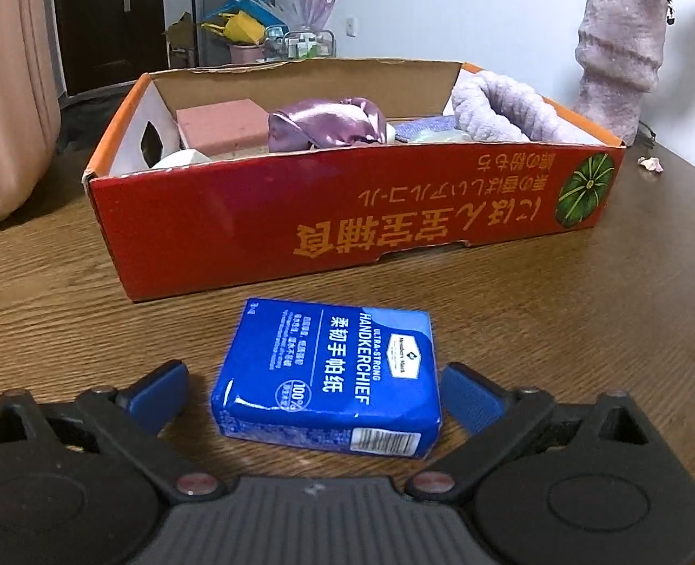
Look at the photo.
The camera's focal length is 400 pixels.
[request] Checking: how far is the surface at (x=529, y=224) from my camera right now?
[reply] 239 mm
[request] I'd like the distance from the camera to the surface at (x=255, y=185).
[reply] 161 mm
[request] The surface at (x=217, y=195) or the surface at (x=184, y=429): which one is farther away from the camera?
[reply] the surface at (x=217, y=195)
